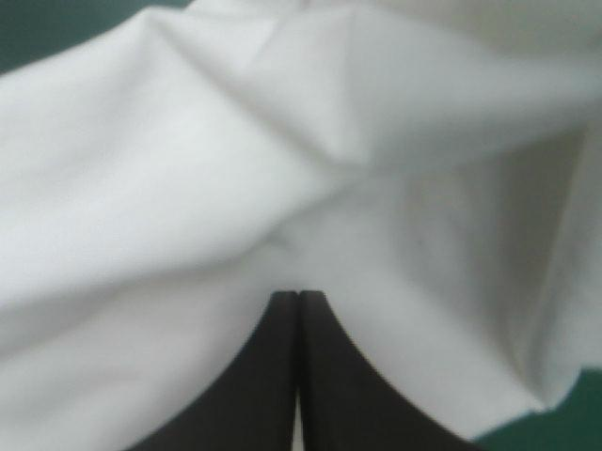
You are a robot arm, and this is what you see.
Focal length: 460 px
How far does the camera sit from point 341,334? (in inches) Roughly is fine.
4

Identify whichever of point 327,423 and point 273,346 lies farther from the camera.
point 273,346

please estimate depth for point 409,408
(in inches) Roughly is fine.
3

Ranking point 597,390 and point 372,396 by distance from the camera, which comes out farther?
point 597,390

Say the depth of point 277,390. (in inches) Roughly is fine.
3

